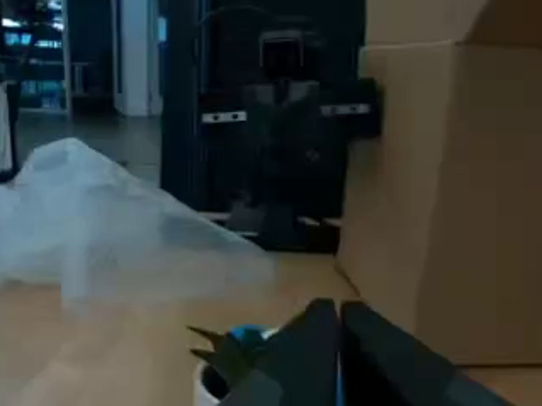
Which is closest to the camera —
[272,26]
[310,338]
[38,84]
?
[310,338]

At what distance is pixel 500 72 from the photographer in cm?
41.4

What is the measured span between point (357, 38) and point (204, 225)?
492mm

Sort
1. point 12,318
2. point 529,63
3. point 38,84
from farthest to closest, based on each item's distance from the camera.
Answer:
point 38,84, point 12,318, point 529,63

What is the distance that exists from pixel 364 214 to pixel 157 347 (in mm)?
257

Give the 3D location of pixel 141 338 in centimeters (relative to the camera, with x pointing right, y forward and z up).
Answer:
(-12.0, 50.8, -12.7)

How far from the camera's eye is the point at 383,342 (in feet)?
0.271

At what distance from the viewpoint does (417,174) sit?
0.473 m

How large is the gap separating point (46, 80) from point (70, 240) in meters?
4.762

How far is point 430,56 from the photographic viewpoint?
448 mm

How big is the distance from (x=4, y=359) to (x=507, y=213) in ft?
1.442

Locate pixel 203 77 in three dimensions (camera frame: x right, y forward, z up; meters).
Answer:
(-0.125, 1.032, 0.231)

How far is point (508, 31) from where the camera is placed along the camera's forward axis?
1.310 ft

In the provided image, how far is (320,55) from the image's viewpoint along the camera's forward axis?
1.959 feet

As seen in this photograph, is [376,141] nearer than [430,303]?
No

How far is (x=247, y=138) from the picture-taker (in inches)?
22.70

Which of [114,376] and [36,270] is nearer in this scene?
[114,376]

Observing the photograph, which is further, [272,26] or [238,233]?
[272,26]

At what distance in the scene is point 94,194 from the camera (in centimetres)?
64.2

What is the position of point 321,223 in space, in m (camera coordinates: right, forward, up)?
(0.074, 0.794, -0.030)

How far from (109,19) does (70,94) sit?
29.22 inches

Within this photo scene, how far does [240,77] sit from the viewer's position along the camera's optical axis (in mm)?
1038

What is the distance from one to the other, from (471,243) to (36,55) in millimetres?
5099
